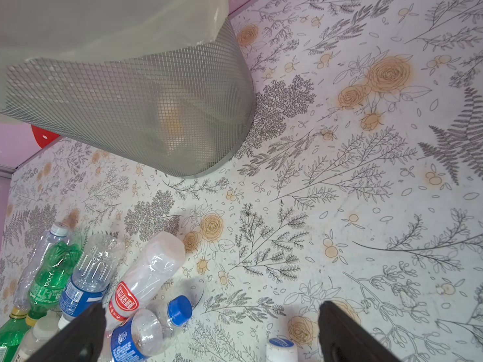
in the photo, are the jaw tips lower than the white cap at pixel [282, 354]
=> no
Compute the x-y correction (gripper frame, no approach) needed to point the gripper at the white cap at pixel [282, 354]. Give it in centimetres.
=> right 6.9 centimetres; down 13.9 centimetres
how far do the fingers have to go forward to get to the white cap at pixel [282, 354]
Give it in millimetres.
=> around 60 millimetres
